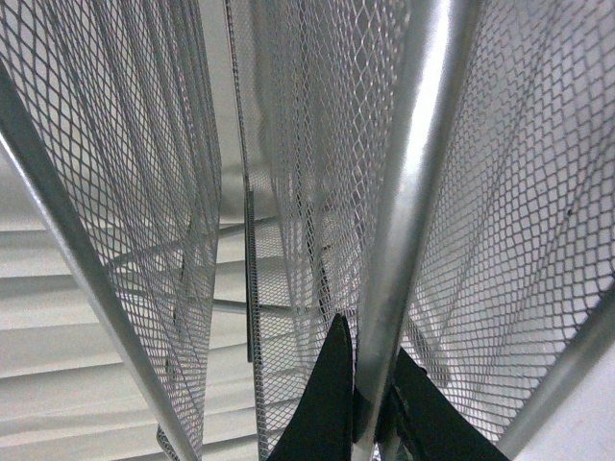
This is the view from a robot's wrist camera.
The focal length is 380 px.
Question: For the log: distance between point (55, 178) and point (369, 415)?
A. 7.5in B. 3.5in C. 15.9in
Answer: B

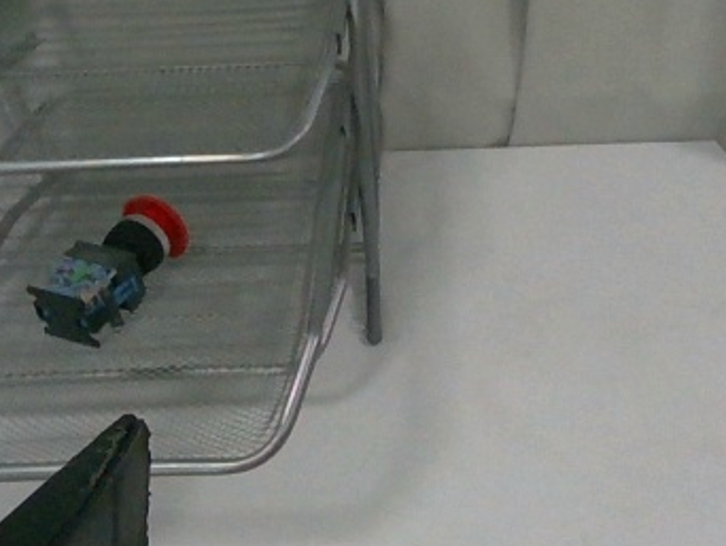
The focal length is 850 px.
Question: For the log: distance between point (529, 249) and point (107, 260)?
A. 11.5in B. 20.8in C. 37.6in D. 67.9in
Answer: A

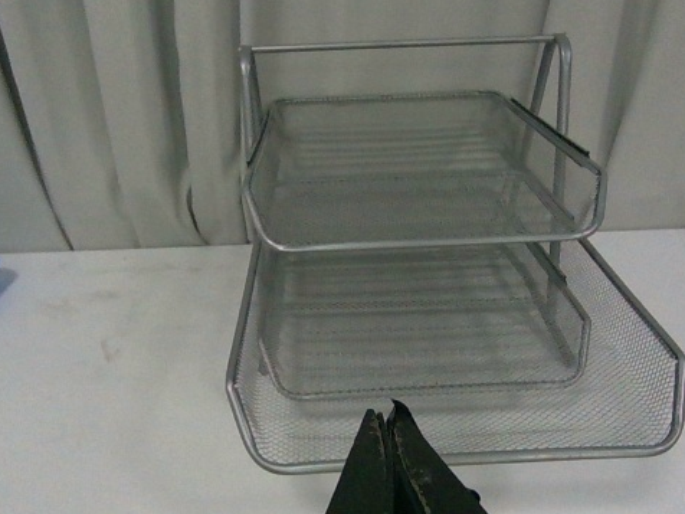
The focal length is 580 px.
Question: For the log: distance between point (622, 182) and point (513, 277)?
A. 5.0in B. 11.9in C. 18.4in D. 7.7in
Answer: D

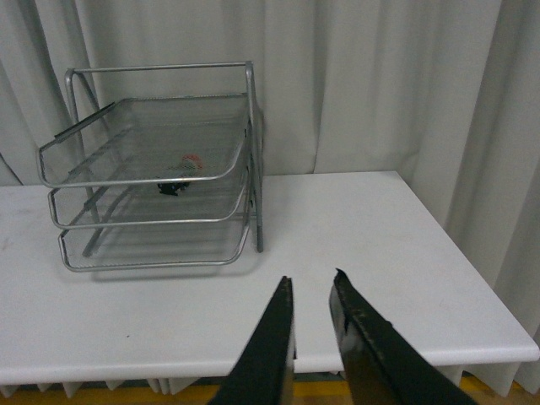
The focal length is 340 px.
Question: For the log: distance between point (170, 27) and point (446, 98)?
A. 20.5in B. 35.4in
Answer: A

